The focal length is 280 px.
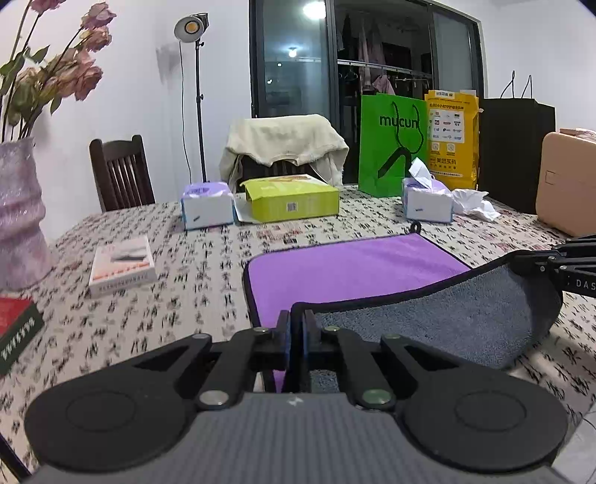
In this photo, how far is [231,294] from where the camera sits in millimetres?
306

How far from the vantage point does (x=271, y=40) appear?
173.1 cm

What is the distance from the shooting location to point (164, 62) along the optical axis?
135.2 cm

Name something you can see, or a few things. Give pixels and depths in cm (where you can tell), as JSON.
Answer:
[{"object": "red box", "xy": [15, 328]}, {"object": "yellow-green box", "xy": [294, 199], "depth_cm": 52.1}, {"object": "white box", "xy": [123, 266], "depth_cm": 32.3}]

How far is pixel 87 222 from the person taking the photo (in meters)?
0.616

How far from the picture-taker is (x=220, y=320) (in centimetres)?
26.3

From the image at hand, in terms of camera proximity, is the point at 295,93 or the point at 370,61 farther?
the point at 370,61

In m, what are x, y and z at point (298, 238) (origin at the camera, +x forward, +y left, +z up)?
(0.451, -0.004, 0.016)

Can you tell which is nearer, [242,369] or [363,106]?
[242,369]

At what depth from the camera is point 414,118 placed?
628mm

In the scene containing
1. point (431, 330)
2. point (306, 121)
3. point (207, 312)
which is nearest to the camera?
point (431, 330)

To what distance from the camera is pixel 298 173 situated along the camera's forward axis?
4.948 ft

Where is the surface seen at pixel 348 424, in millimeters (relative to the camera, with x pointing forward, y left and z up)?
(50, -11, -37)

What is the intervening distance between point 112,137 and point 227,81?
3.670ft

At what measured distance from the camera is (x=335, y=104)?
2009mm

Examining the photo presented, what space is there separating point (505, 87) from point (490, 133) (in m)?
2.619

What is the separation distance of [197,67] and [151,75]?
0.347 m

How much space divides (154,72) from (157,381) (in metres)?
1.789
